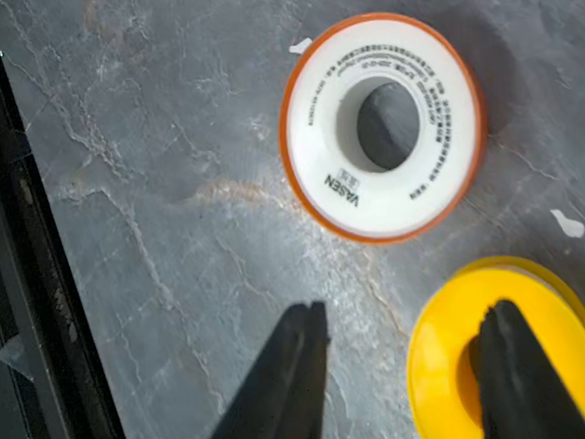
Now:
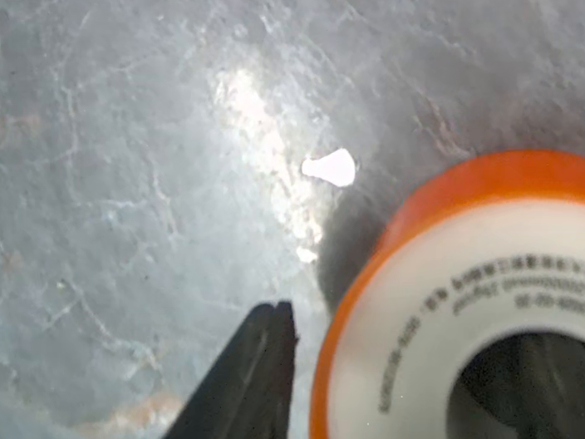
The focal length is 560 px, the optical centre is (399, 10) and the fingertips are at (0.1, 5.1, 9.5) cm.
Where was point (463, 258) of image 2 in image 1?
[341, 50]
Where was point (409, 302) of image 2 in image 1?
[320, 73]
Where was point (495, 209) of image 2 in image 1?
[354, 27]
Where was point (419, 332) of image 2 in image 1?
[324, 86]
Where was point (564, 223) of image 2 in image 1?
[381, 29]
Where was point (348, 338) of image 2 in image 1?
[296, 92]
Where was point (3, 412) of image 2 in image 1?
[139, 201]
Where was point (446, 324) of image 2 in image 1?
[335, 81]
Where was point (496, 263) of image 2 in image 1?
[354, 51]
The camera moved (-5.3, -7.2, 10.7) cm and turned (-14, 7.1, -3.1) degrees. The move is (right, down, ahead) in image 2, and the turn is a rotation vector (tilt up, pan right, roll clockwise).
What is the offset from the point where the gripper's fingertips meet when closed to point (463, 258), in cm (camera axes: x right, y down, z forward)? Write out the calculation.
Same point in image 1: (341, 50)
Lens distortion: small
Without the rotation = (341, 50) rotated by (14, -7.1, 3.1) degrees = (270, -94)
Parallax in y = -94 - 258 = -352 px
Pixels from centre = -94 - 10 = -104 px
Depth = (focal length × move down - pixels from centre × move ahead) / parallax = (560 × (-7.2) - (-104) × 10.7) / (-352) = (-4032 - (-1112.8)) / (-352) = -2919.2 / (-352) = 8.3 cm
Right of the camera ≈ 1.0 cm
Down from the camera ≈ 3.4 cm
Offset = (right, down, depth) - fingertips = (1.0, 3.4, 8.3) - (0.1, 5.1, 9.5) = (0.9, -1.7, -1.2) cm
Between the fingers? no
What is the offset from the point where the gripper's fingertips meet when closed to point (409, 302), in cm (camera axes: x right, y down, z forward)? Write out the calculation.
Same point in image 1: (320, 73)
Lens distortion: small
Without the rotation = (320, 73) rotated by (14, -7.1, 3.1) degrees = (247, -71)
Parallax in y = -71 - 302 = -373 px
Pixels from centre = -71 - 10 = -81 px
Depth = (focal length × move down - pixels from centre × move ahead) / parallax = (560 × (-7.2) - (-81) × 10.7) / (-373) = (-4032 - (-866.7)) / (-373) = -3165.3 / (-373) = 8.5 cm
Right of the camera ≈ 0.2 cm
Down from the camera ≈ 4.1 cm
Offset = (right, down, depth) - fingertips = (0.2, 4.1, 8.5) - (0.1, 5.1, 9.5) = (0.1, -1.0, -1.0) cm
Between the fingers? maybe
